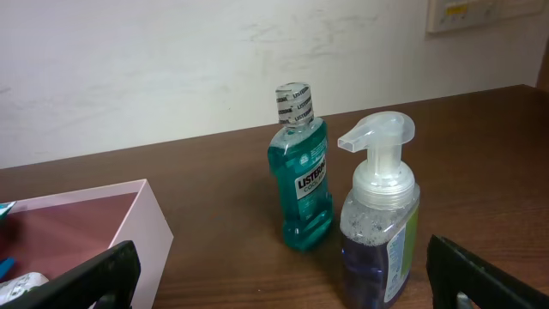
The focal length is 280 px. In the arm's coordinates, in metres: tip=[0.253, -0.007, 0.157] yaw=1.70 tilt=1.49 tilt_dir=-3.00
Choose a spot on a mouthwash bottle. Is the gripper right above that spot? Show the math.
Mouthwash bottle: pixel (296, 153)
Spot straight below the gripper: below the image
Error right in the image ≈ 0.014 m
Error up in the image ≈ 0.154 m
Image right, in the arm's axes = (cos(yaw), sin(yaw)) = (cos(1.70), sin(1.70)) = (-0.129, 0.992)
Image up, in the arm's axes = (-sin(yaw), cos(yaw)) = (-0.992, -0.129)
Move = error right × image right + error up × image up = 0.014 × (-0.129, 0.992) + 0.154 × (-0.992, -0.129) = (-0.155, -0.006) m
Goal = tip + move = (0.253, -0.007) + (-0.155, -0.006) = (0.098, -0.013) m
Length of the move = √((-0.155)² + (-0.006)²) = 0.155 m
Lined up (within 0.02 m)? 0.155 ≥ 0.02, so no
